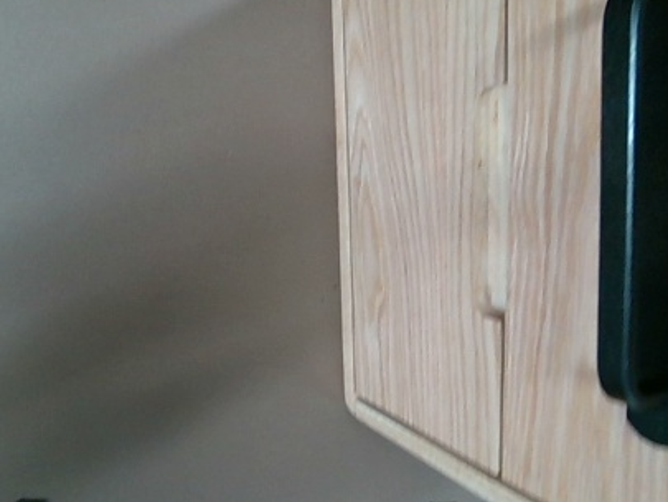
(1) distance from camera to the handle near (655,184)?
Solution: 26 centimetres
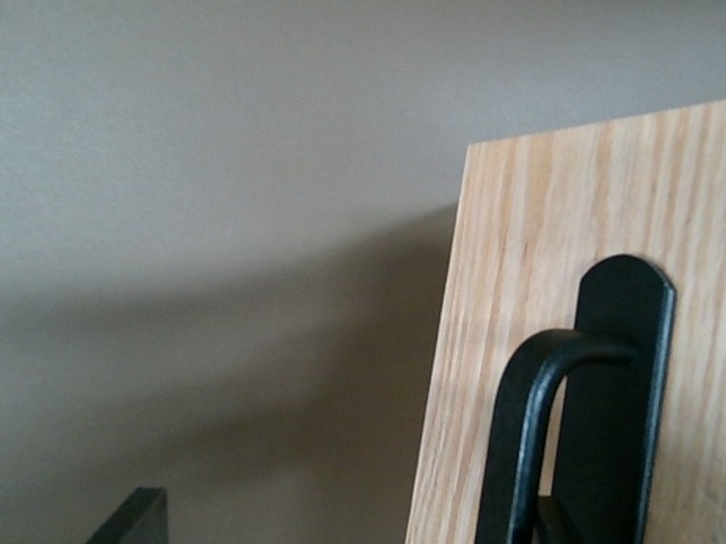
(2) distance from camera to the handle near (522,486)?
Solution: 14 centimetres
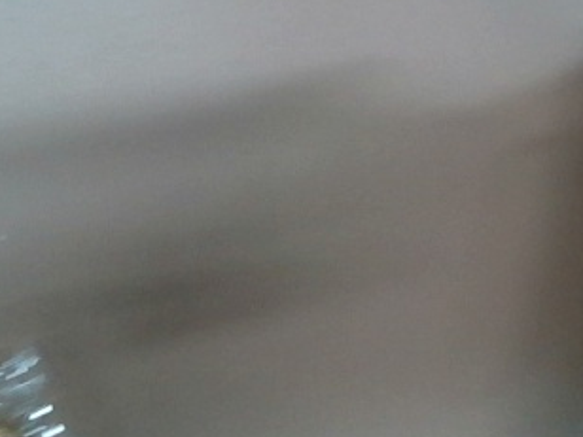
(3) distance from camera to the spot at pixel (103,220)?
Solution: 42 centimetres
